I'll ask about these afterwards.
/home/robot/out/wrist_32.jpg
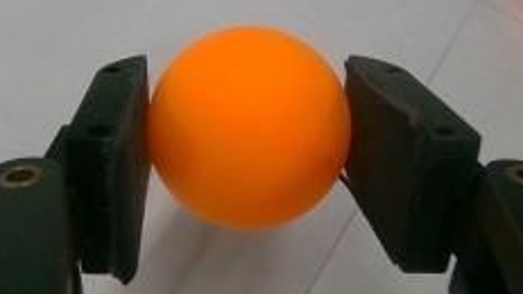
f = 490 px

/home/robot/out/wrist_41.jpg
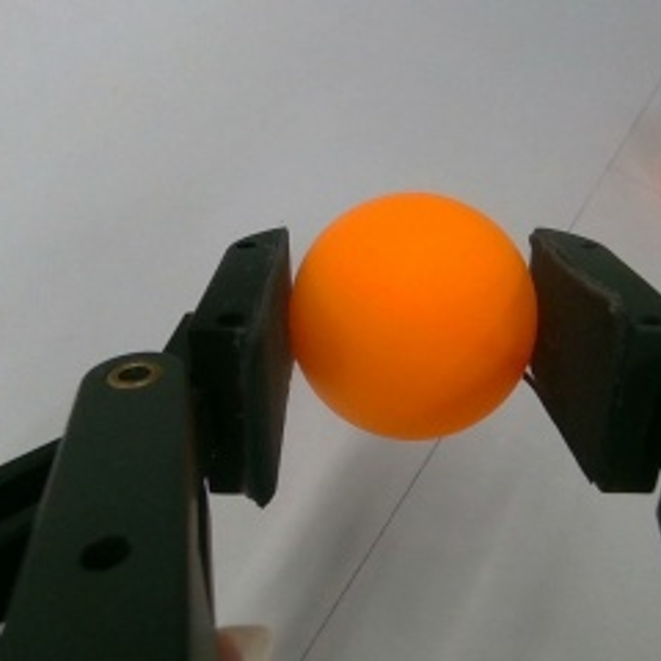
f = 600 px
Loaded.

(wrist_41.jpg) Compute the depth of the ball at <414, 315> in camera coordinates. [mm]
89mm.

